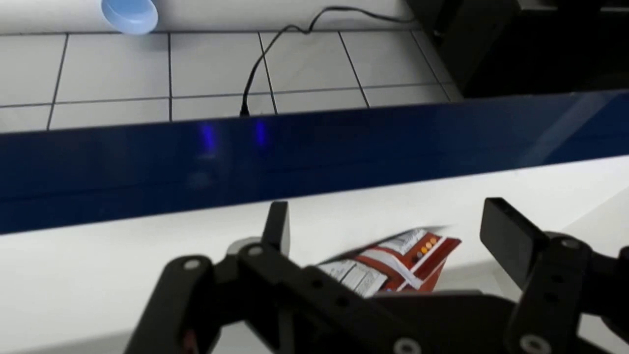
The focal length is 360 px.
Please tell me the depth of the packet near (390, 262) as seen from the camera. Round it.

0.31 m

Between the spot at pixel (40, 329) and the packet near (390, 262), how far is it? Round it.

0.33 m

Need depth of the spot at pixel (277, 173) from the camera. Round it.

0.24 m

Depth of the spot at pixel (282, 130) from the viewer? Round it.

0.26 m

